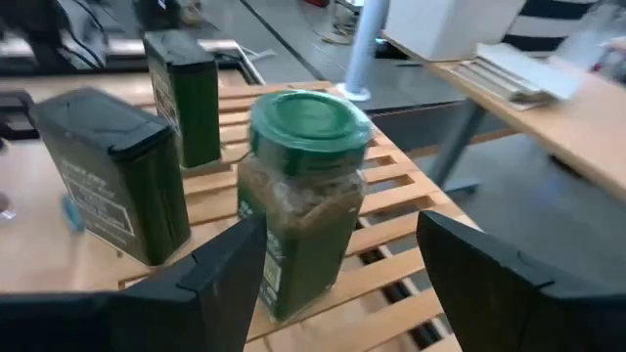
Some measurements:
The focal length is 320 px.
Fingertips to the green bottle @ (304, 199): how far? A rough figure will do. Tell me briefly.
About 2 cm from the green bottle @ (304, 199).
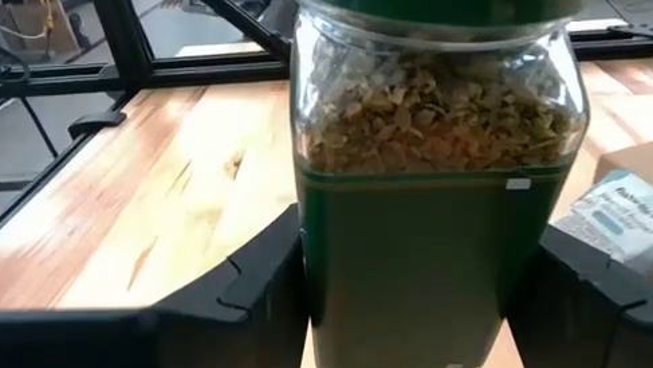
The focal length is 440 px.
Fingertips to the bottle: how far? A rough figure will do. Tell me briefly.
About 5 cm from the bottle.
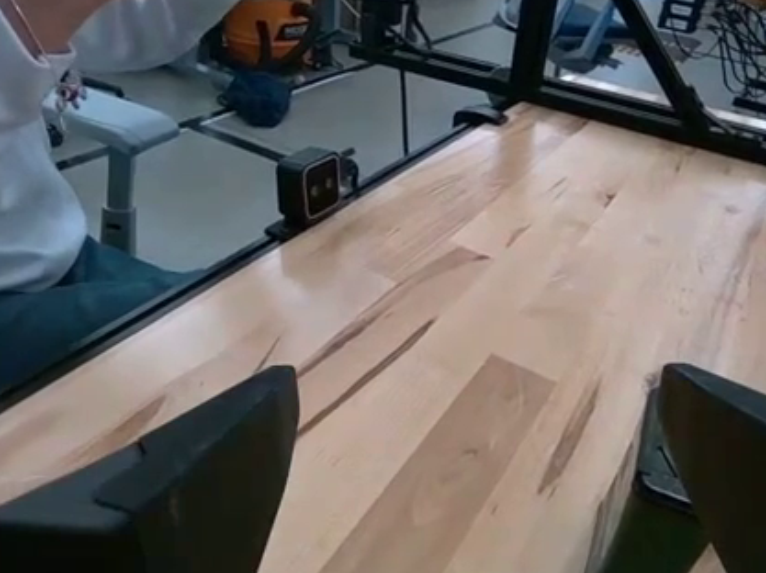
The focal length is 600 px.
Fingertips to the dark tin @ (642, 548): how far? A rough figure will do. Tell me briefly.
About 15 cm from the dark tin @ (642, 548).
